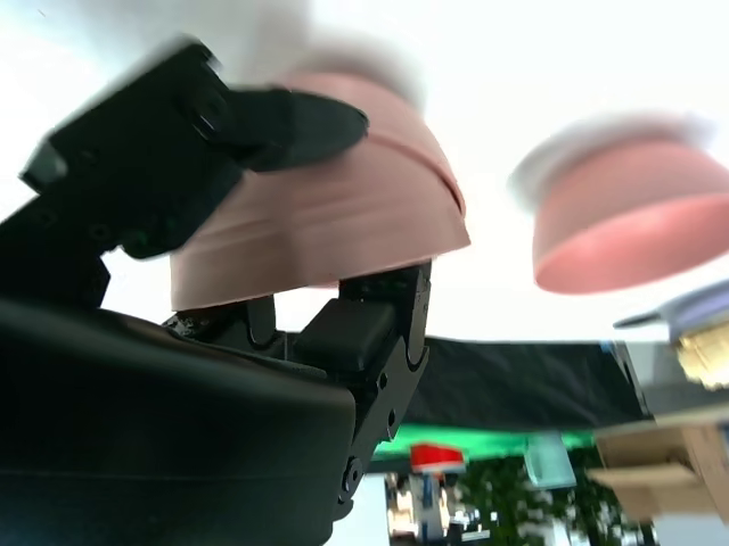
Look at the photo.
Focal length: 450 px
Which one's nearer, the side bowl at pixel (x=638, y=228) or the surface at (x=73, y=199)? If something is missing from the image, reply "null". the surface at (x=73, y=199)
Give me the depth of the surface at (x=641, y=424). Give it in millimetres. 867 mm
